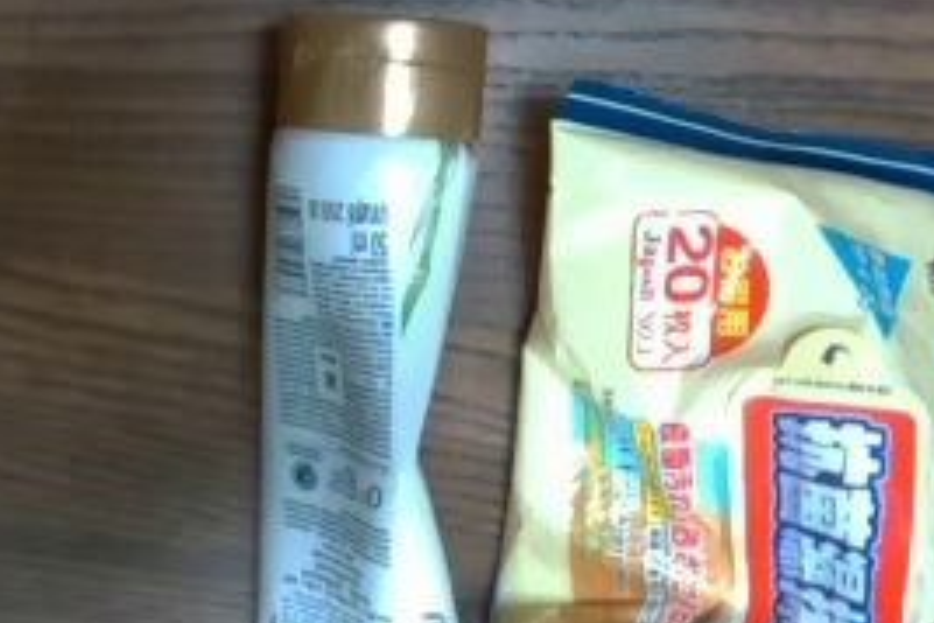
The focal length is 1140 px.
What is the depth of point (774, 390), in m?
0.28
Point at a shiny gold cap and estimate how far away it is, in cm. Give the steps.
Pixel: (379, 71)
Opposite edges: (282, 70), (481, 81)
Apparent size = √((481 - 282)² + (81 - 70)²) = 199 px
Real size ≈ 4.5 cm
Distance from the camera = focal length × real size / apparent size = 1140 × 4.5 / 199 = 25.8 cm
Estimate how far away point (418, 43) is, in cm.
24.7
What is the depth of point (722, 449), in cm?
28.5
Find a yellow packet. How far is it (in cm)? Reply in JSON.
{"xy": [750, 351], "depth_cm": 27.7}
